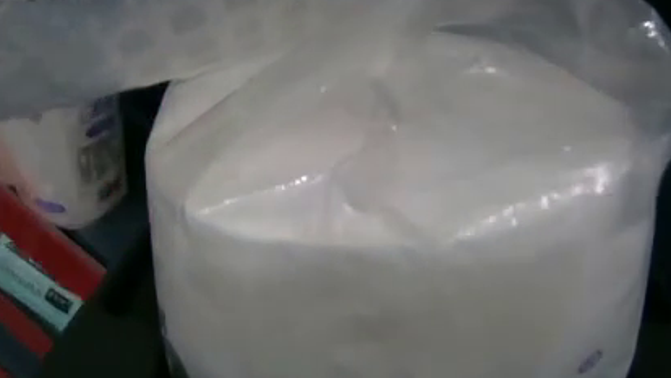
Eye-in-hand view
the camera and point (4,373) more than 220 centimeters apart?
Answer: no
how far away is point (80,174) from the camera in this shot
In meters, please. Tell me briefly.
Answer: The estimated depth of point (80,174) from the camera is 0.385 meters.
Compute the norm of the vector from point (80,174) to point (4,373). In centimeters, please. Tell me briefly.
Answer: Taking depth into account, point (80,174) and point (4,373) are 87.3 centimeters apart.
